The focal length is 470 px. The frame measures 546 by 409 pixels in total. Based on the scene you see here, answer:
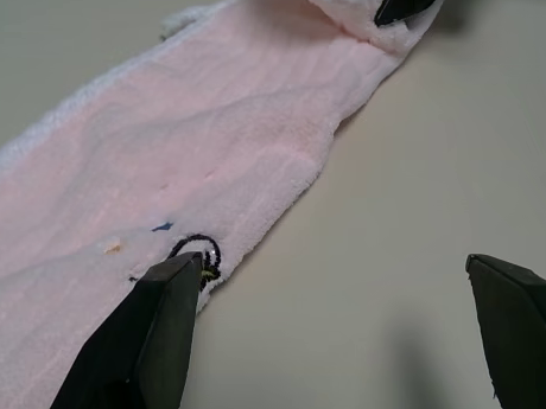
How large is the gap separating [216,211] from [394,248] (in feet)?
0.226

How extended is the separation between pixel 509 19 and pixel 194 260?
0.275 meters

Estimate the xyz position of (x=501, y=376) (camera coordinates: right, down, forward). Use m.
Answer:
(0.049, 0.037, 0.096)

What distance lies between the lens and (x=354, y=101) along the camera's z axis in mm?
221

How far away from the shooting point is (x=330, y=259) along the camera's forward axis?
17.4 cm

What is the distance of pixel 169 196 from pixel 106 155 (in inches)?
1.39

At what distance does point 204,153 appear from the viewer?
0.198 m

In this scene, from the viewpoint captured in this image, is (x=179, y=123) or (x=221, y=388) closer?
(x=221, y=388)

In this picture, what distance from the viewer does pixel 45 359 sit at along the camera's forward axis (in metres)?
0.137

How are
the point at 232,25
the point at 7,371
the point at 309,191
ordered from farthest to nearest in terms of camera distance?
the point at 232,25 → the point at 309,191 → the point at 7,371

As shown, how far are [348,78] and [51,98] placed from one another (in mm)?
151

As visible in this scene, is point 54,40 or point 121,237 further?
point 54,40

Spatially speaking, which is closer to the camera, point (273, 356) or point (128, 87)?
point (273, 356)

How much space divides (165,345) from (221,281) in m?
0.078

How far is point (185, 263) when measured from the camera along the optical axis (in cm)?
10.7

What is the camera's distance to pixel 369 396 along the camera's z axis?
140mm

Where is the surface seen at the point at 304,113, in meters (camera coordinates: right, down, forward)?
(0.014, -0.039, 0.204)

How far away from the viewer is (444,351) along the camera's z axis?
0.486 ft

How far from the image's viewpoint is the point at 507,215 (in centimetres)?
18.5

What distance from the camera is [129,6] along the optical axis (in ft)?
1.013

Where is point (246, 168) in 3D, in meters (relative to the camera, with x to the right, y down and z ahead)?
(-0.011, -0.015, 0.195)

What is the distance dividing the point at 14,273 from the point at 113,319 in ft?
0.338

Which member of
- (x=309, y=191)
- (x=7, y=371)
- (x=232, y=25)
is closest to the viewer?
(x=7, y=371)
